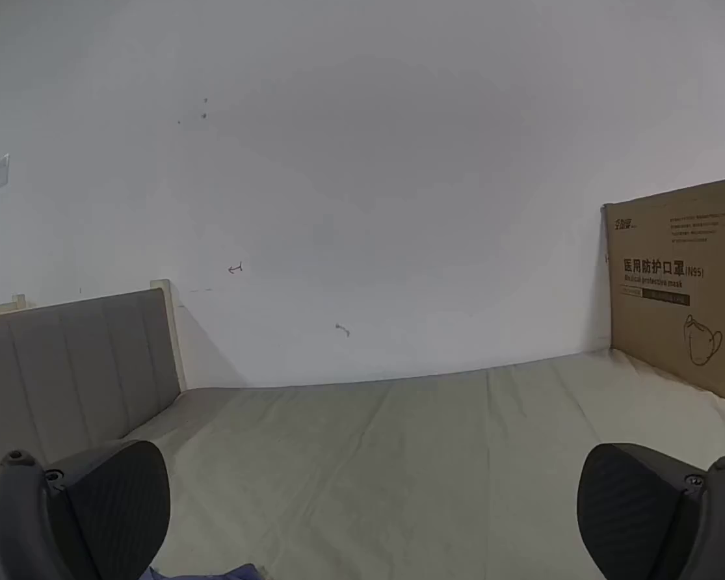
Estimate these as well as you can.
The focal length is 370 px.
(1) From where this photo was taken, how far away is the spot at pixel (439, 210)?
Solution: Around 1.124m.
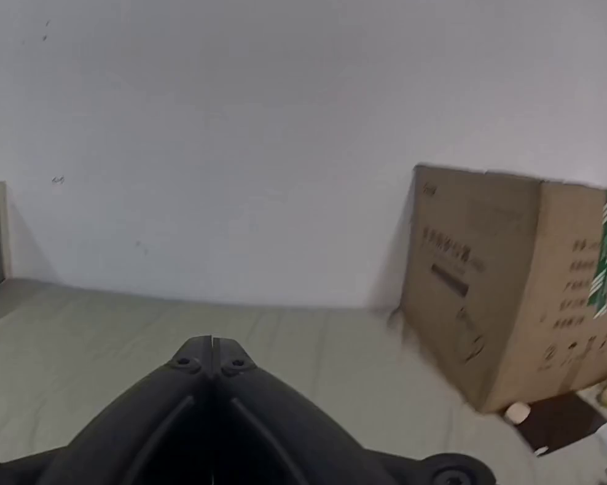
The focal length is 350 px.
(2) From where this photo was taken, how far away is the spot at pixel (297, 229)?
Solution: Around 1.173m.
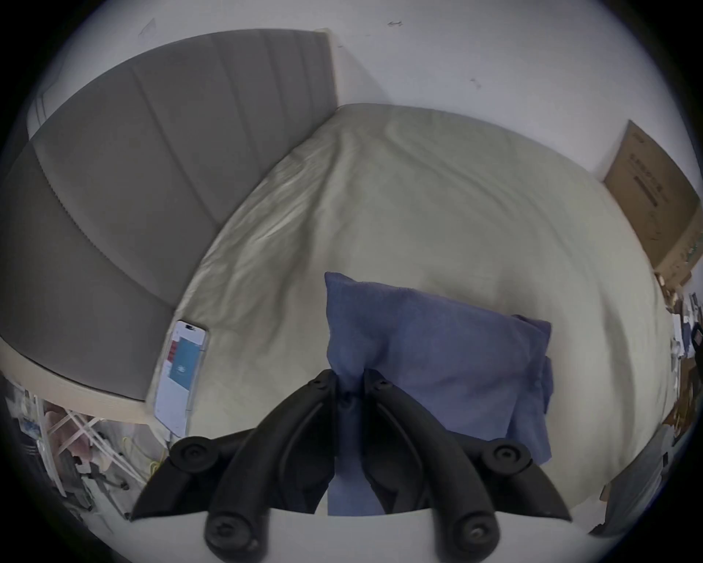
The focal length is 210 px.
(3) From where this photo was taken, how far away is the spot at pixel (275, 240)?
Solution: Around 0.288m.
